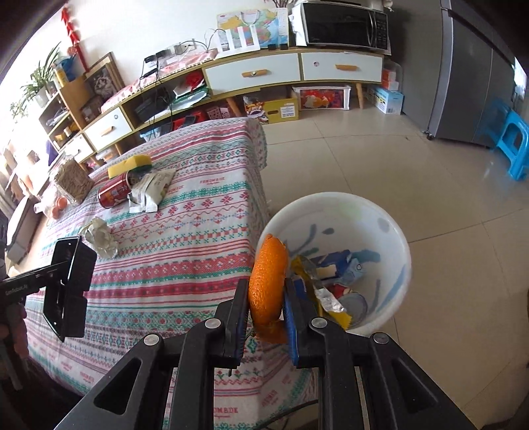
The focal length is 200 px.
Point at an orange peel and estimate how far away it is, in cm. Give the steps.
Location: (268, 281)
Endpoints: (248, 288), (283, 289)
Apparent span = √((283 - 248)² + (289 - 288)²) = 35 px
Actual span ≈ 1.8 cm
Depth = focal length · actual span / apparent span = 200 · 1.8 / 35 = 10.3 cm
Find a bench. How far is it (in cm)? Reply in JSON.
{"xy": [185, 232], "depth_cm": 25.7}
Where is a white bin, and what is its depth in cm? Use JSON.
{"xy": [390, 232], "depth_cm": 22.5}
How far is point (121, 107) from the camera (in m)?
0.785
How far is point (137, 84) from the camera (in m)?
0.750
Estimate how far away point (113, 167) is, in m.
0.319
